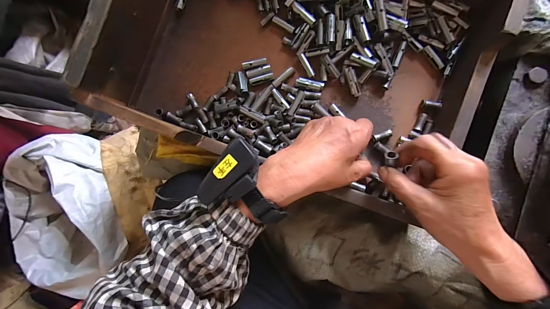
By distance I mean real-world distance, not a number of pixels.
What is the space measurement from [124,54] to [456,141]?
1.435 ft

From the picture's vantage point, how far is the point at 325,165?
0.256m

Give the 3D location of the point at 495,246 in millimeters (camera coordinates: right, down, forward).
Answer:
(189, 79, 214)

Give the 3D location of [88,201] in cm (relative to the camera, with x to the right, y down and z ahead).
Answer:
(-37.9, 9.6, 50.7)

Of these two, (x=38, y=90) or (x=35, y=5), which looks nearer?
(x=38, y=90)

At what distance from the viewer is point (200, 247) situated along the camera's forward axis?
243 mm

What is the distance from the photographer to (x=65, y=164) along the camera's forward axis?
53.4cm

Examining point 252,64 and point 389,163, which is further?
point 252,64

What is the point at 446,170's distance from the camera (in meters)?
0.222

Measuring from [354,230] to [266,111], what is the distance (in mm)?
211

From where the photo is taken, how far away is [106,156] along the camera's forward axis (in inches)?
22.51

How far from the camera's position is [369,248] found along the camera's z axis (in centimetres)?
34.4

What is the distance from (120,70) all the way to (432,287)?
1.650ft

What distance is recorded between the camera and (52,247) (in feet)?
2.140

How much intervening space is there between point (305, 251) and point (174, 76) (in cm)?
33.0

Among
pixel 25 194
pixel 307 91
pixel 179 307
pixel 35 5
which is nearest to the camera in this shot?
pixel 179 307

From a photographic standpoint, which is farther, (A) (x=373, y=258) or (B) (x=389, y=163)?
(A) (x=373, y=258)

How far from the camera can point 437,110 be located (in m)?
0.337

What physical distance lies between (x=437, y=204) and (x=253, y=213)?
17.1cm

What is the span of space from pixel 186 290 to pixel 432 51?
1.370ft

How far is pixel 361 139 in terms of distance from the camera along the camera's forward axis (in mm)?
265

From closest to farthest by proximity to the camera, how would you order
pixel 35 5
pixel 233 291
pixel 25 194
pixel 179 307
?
pixel 179 307
pixel 233 291
pixel 25 194
pixel 35 5

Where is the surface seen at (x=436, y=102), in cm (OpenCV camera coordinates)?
(22.2, -7.2, 34.4)
